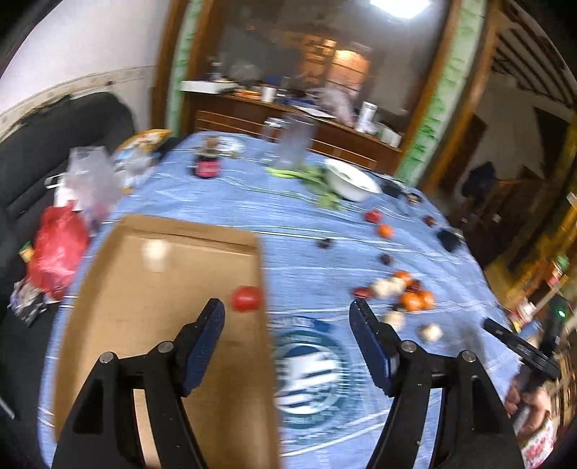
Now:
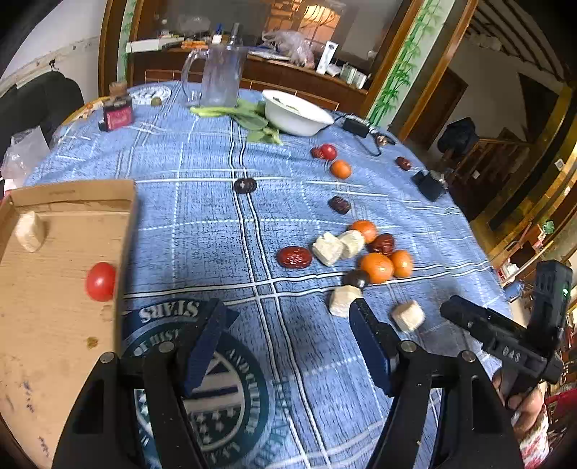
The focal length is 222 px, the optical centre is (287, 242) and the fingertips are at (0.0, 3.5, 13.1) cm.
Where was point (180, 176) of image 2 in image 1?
[280, 232]
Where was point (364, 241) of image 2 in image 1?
[402, 284]
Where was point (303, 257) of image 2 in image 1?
[367, 294]
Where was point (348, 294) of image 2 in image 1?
[394, 318]
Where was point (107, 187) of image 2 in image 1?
[236, 235]
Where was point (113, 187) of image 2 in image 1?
[242, 235]
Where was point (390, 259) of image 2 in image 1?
[419, 296]
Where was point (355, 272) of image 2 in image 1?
[398, 304]
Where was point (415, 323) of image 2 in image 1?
[435, 339]
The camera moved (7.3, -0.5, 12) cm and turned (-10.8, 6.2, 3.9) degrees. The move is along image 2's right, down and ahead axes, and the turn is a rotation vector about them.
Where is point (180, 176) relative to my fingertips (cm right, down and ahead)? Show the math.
Same point in image 1: (280, 232)
Lens distortion: too large to triangulate
Depth ~ 24.0 cm
Right of the camera ~ -13.0 cm
Down from the camera ~ -8.0 cm
Offset = (right, down, depth) - fingertips = (-13.0, -8.0, 24.0) - (0.0, 3.5, 13.1) = (-13.0, -11.5, 10.9) cm
Between the fingers? no
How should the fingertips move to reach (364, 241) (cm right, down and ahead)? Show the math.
Same point in image 1: (402, 284)
Lens distortion: too large to triangulate
Depth ~ 24.4 cm
Right of the camera ~ 8.9 cm
Down from the camera ~ -0.2 cm
Offset = (right, down, depth) - fingertips = (8.9, -0.2, 24.4) - (0.0, 3.5, 13.1) = (8.9, -3.7, 11.3) cm
Between the fingers? no
